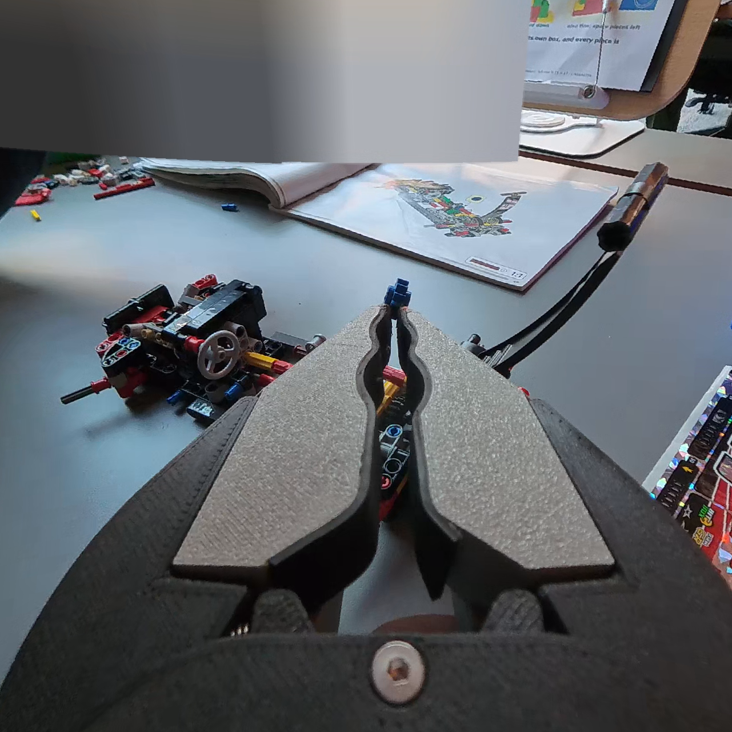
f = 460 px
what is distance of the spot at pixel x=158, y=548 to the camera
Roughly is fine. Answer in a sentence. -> It's roughly 69 mm from the lens.
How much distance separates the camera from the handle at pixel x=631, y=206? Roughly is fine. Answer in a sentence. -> The depth is 128 mm.
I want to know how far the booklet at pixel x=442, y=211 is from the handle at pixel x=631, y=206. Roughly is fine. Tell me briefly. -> About 297 mm apart.
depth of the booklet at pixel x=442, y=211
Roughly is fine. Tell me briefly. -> 410 mm.
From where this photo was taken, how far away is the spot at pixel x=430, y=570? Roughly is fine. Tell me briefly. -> 78 mm from the camera.
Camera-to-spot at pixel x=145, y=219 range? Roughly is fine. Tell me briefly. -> Maybe 465 mm.
